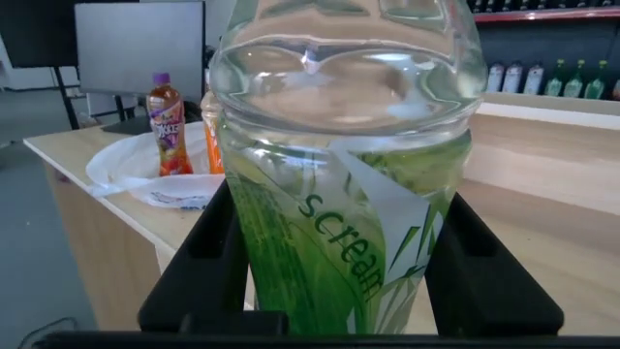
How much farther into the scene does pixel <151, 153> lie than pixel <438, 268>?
Pixel <151, 153> is farther by 57.3 cm.
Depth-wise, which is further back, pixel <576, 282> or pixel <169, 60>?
That's pixel <169, 60>.
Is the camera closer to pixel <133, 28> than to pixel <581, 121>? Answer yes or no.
no
